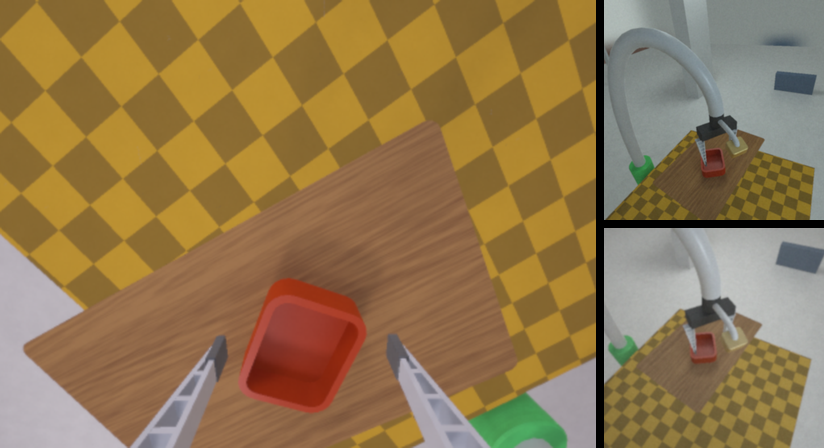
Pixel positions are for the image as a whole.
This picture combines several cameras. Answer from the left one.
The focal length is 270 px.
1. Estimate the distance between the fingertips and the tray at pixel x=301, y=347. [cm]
Approx. 12.2 centimeters.
